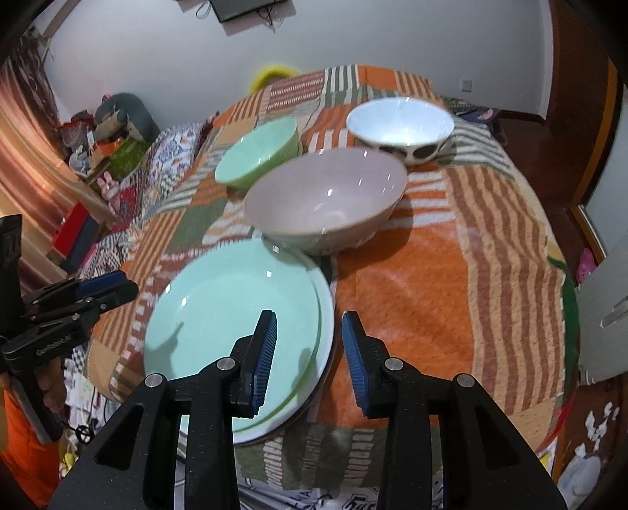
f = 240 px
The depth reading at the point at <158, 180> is 65 centimetres.
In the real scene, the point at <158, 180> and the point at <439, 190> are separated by 78 centimetres, point to point.
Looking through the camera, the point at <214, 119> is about 78 centimetres away.
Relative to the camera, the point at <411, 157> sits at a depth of 24 centimetres.
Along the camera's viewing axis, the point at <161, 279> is 31 centimetres out.
